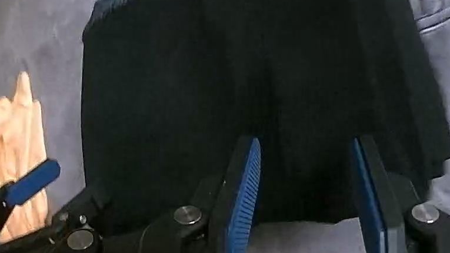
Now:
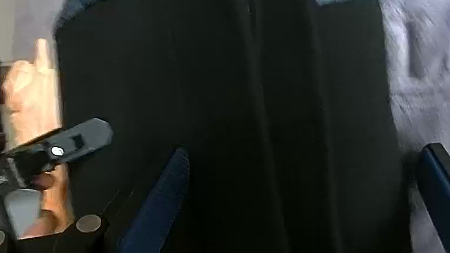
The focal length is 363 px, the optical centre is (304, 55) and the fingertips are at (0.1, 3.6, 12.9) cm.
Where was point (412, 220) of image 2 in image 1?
[447, 109]
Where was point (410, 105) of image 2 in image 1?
[427, 29]
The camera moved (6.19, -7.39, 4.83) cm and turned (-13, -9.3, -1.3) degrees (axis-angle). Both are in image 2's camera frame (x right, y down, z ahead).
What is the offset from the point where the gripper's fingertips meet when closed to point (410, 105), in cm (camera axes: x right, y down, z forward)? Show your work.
Match in image 1: (427, 29)
Lens distortion: small
With the camera's turn undone = (427, 29) rotated by (13, 9.3, 1.3) degrees = (506, -58)
Shift in y = -58 - 105 = -163 px
Pixels from centre = -58 - 55 = -113 px
Depth = (focal length * move down - pixels from centre * move ahead) / shift = (363 * (-7.39) - (-113) * 4.83) / (-163) = (-2682.57 - (-545.79)) / (-163) = -2136.78 / (-163) = 13.1 cm
Right of the camera ~ 4.0 cm
Down from the camera ~ 1.8 cm
From the fingertips = (right, down, depth) - fingertips = (4.0, 1.8, 13.1) - (0.1, 3.6, 12.9) = (3.9, -1.8, 0.2) cm
Is that point where the fingertips would close? maybe
